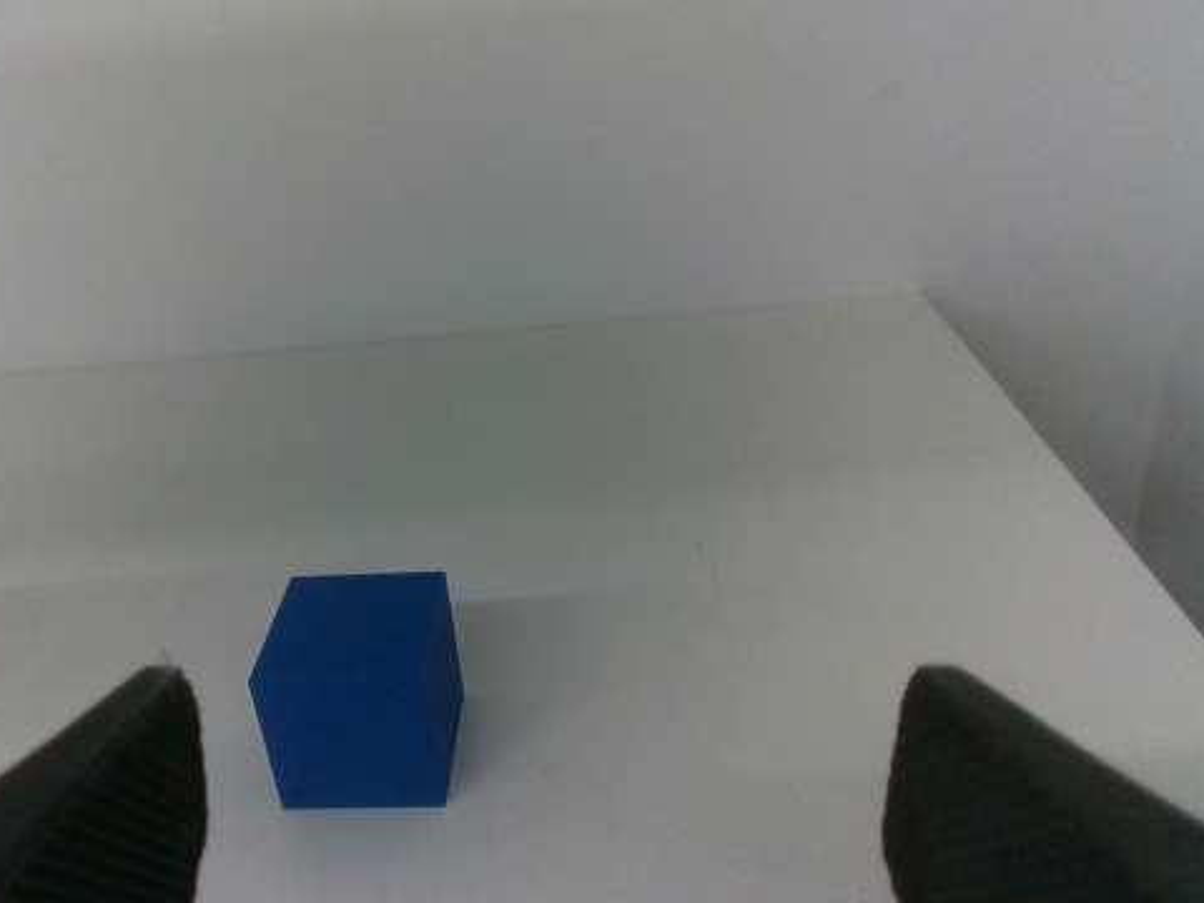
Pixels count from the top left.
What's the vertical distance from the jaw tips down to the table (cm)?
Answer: 16.3
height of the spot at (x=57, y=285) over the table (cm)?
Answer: 5.3
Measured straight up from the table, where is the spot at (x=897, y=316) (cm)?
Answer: 0.0
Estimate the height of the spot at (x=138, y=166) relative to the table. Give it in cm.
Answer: 11.3
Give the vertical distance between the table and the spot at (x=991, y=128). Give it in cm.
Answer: 8.7
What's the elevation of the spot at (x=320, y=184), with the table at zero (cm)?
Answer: 9.4
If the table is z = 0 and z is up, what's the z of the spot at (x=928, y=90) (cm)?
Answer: 10.9
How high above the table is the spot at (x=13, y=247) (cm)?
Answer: 7.6
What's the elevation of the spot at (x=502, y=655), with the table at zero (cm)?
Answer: 0.0
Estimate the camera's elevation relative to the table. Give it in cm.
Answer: 24.9
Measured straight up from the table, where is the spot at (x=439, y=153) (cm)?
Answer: 10.4
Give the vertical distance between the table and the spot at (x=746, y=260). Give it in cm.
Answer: 2.9
